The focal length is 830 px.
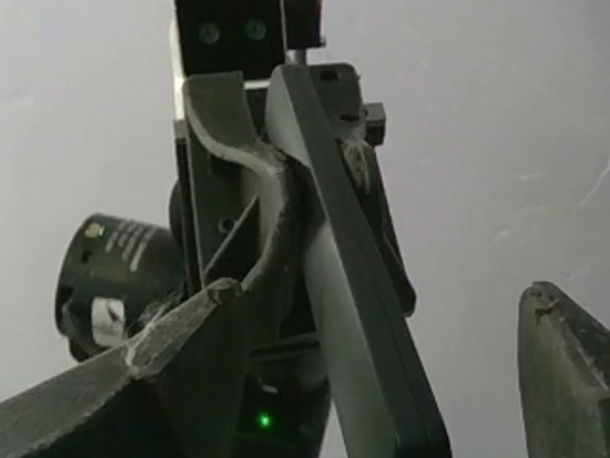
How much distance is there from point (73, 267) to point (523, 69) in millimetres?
514

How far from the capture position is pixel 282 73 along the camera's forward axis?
0.241 metres

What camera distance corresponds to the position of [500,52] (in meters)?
0.740

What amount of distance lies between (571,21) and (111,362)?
710 millimetres

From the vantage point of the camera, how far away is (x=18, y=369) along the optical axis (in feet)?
2.773

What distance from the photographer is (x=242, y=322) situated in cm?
14.8

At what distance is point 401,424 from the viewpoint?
0.139 metres

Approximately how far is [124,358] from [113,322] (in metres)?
0.253

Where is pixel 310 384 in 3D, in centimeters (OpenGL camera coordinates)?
(0.4, -6.8, -36.7)

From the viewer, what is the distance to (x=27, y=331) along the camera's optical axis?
836 millimetres

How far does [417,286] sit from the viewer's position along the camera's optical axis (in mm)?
801

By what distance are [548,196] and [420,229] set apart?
0.127 meters

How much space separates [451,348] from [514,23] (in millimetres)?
322

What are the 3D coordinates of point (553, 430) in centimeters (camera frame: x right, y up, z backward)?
(3.4, -2.7, -10.9)

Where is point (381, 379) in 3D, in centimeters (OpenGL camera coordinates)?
(1.4, -2.7, -14.7)

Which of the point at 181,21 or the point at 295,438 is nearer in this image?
the point at 181,21

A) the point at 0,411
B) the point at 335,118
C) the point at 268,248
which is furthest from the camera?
the point at 335,118

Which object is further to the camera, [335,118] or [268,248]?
[335,118]

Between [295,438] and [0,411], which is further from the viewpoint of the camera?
[295,438]

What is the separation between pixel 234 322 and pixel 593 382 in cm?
6.7

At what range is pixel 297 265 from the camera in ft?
0.710

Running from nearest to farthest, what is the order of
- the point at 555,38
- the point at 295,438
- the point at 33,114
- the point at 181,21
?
the point at 181,21 < the point at 295,438 < the point at 555,38 < the point at 33,114

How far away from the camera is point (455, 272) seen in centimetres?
79.5
